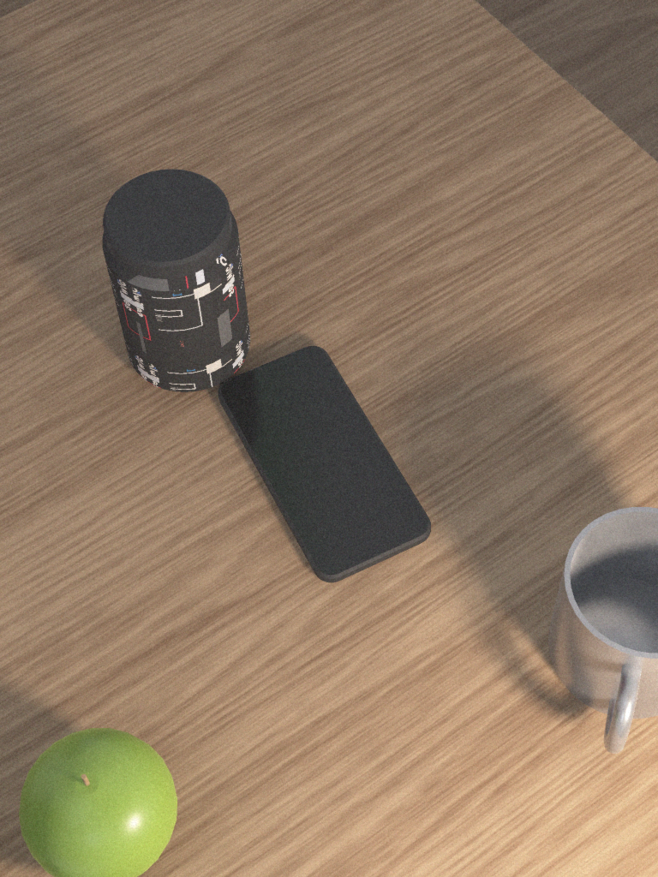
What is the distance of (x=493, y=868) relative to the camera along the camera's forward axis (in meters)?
0.77

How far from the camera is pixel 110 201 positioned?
852 millimetres

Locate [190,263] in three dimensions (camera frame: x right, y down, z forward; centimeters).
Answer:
(-7.8, -9.9, 83.0)

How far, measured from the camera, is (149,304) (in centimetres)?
85.5

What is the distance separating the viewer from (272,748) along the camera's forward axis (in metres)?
0.81

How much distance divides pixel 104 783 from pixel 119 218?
31.9 centimetres

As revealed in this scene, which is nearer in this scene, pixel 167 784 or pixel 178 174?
pixel 167 784

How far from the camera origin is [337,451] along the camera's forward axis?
900mm

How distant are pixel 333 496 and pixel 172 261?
171 millimetres

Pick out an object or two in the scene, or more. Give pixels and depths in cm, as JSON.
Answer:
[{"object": "phone", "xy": [324, 463], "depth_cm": 89.6}]

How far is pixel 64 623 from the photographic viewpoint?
2.795 feet

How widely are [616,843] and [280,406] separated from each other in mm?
328

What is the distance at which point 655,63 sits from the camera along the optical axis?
2.01 m

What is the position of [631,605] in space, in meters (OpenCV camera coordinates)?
(0.174, 0.095, 0.845)

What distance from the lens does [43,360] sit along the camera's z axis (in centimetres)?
95.2

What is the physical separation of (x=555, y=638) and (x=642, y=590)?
0.07 meters

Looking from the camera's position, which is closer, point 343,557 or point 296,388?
point 343,557

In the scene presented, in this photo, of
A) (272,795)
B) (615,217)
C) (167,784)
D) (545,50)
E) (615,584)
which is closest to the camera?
(167,784)
